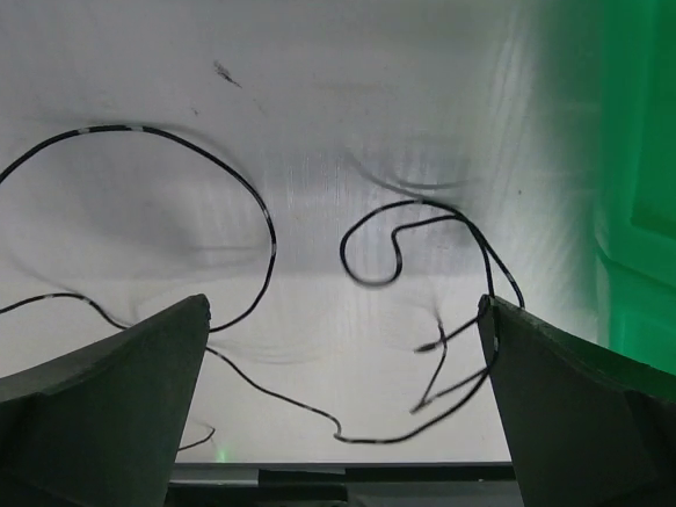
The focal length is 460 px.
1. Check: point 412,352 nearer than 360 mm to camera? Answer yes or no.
yes
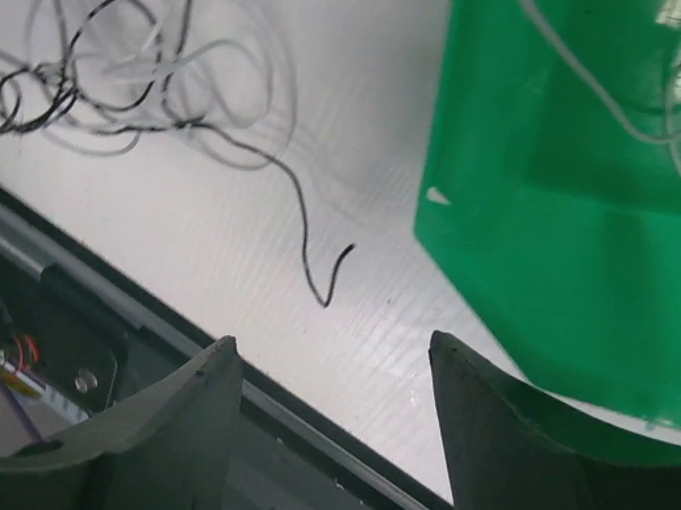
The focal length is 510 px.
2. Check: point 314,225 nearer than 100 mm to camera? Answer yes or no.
no
